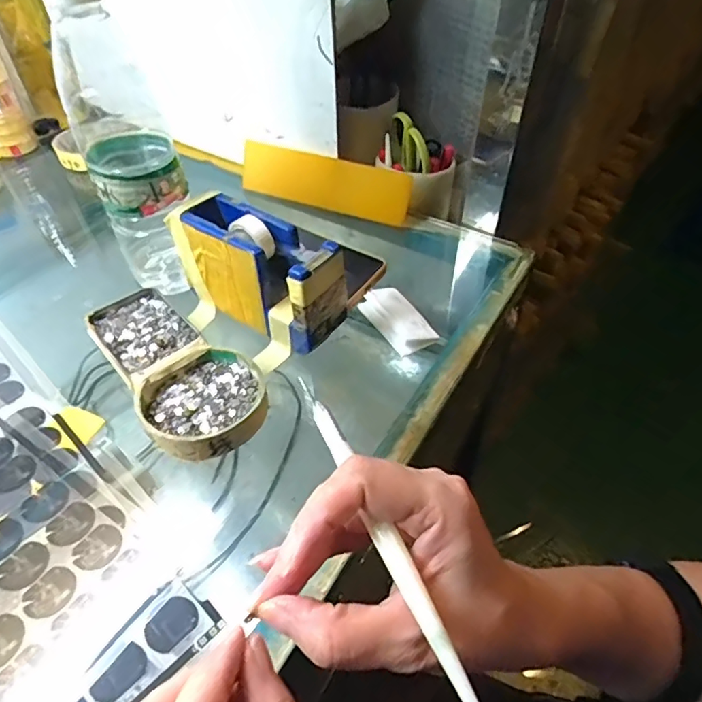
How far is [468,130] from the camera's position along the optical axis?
21.25 inches

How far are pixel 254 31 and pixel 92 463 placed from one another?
0.41m

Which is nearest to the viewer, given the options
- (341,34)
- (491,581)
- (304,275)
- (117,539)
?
(491,581)

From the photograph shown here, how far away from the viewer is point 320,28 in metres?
0.45

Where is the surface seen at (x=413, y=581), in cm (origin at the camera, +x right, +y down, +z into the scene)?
(2.3, 8.4, 18.7)

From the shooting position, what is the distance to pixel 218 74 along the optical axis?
0.55 m

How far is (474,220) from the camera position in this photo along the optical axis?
52.5 centimetres

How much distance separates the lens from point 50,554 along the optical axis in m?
0.29

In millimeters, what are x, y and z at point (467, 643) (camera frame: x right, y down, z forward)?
(44, 109, 190)

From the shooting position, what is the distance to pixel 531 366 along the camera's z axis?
113.5cm

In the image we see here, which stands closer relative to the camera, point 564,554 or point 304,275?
point 304,275

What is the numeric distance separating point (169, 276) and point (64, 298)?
1.069 ft

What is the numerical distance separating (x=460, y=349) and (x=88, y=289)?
1.790 ft

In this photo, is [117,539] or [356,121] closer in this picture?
[117,539]

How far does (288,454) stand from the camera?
0.55 metres

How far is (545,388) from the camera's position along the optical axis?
118.4 centimetres

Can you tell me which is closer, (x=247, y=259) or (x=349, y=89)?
(x=247, y=259)

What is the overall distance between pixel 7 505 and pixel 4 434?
0.06m

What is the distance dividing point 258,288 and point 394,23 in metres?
0.34

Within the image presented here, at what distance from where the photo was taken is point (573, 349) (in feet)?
3.58

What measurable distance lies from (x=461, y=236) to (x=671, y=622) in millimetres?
371

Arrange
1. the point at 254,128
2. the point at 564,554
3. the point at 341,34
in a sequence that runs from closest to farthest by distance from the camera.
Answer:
1. the point at 341,34
2. the point at 254,128
3. the point at 564,554

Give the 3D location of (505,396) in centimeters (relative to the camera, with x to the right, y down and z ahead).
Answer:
(35.6, 10.6, 118.2)
